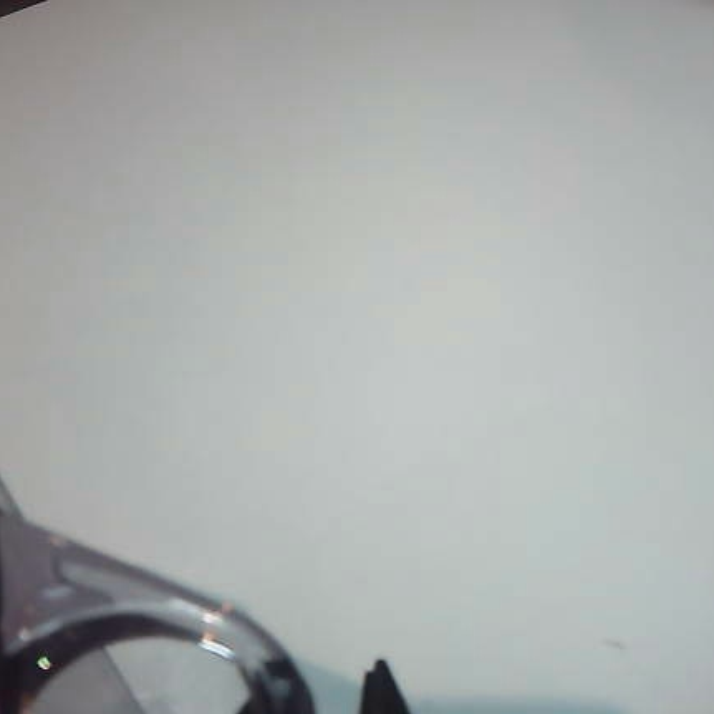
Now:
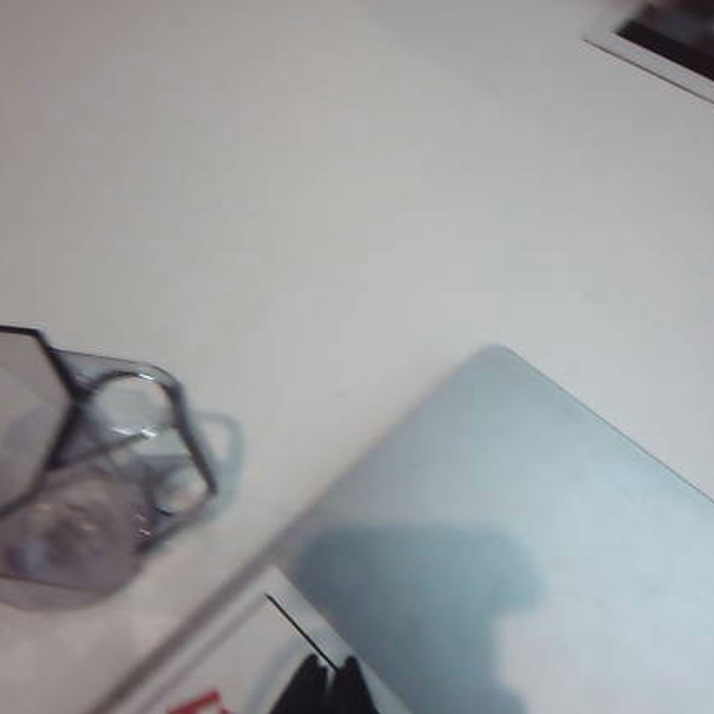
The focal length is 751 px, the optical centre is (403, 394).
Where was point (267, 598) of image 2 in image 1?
out of view
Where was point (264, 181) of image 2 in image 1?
[450, 255]
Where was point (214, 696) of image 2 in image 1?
out of view
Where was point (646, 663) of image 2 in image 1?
out of view
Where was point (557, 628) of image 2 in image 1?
out of view
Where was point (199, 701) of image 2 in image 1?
out of view
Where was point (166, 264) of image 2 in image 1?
[289, 360]
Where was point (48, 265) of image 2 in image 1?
[115, 354]
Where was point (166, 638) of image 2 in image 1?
out of view
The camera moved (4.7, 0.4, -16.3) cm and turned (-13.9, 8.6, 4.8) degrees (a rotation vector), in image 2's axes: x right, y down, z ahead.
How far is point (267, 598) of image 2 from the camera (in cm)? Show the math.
Same point in image 1: out of view, so can't triangulate
Depth by eye: about 27.9 cm
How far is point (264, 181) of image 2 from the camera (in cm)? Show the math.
Same point in image 1: (450, 255)
Lens distortion: small
Without the rotation = (450, 255) rotated by (13.9, -8.6, -4.8) degrees = (315, 54)
Disparity in y = 54 - 181 = -127 px
Pixels from centre = 54 - 394 = -340 px
Depth = (focal length * move down - pixels from centre * move ahead) / disparity = (751 * 0.4 - (-340) * (-16.3)) / (-127) = (300.4 - 5542) / (-127) = -5241.6 / (-127) = 41.3 cm
